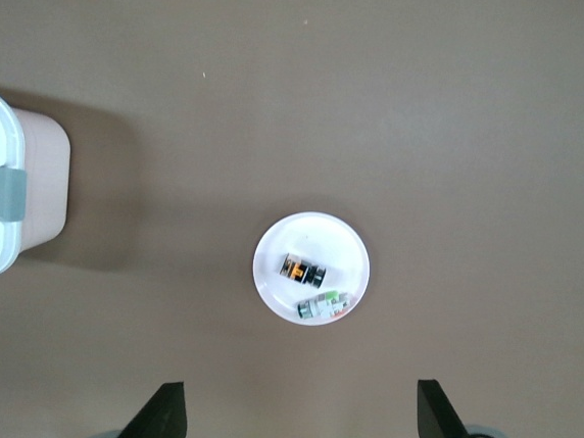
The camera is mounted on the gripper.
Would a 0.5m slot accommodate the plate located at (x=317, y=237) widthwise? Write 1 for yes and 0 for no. 1
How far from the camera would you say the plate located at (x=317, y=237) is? The depth is 62.9cm.
